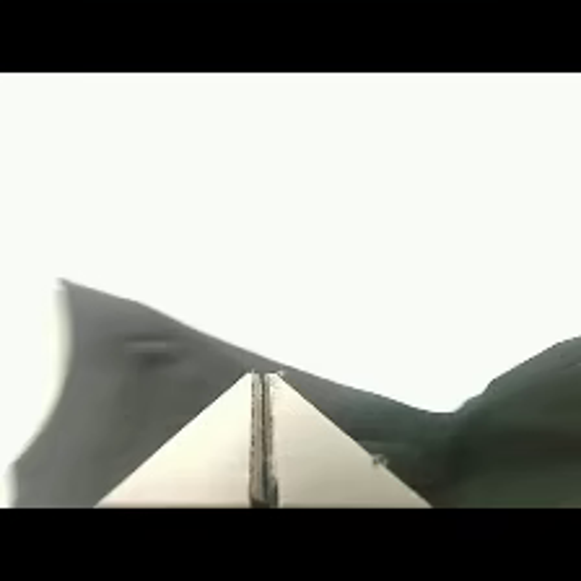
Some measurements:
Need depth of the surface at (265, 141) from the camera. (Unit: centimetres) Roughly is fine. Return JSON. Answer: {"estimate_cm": 41}
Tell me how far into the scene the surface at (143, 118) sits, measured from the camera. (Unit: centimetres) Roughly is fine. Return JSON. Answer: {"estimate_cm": 41}
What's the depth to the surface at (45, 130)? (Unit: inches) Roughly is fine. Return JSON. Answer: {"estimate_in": 16}
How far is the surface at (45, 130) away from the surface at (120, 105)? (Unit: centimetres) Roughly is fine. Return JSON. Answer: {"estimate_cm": 5}
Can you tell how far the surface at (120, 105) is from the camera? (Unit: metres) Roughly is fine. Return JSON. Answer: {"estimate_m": 0.41}
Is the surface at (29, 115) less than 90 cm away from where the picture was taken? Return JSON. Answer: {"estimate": true}
